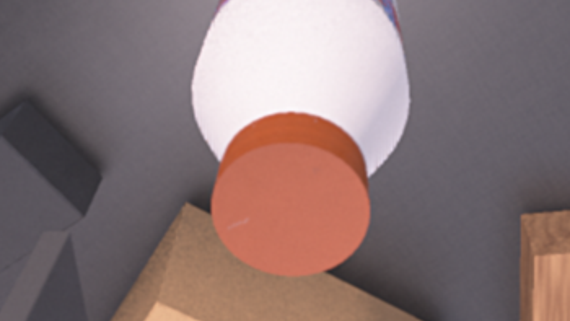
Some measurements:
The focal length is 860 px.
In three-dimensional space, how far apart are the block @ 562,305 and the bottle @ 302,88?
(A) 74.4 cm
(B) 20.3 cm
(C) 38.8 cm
B
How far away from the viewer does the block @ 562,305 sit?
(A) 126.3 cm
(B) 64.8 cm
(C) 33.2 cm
C
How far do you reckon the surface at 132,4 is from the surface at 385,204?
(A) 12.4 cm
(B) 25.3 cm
A
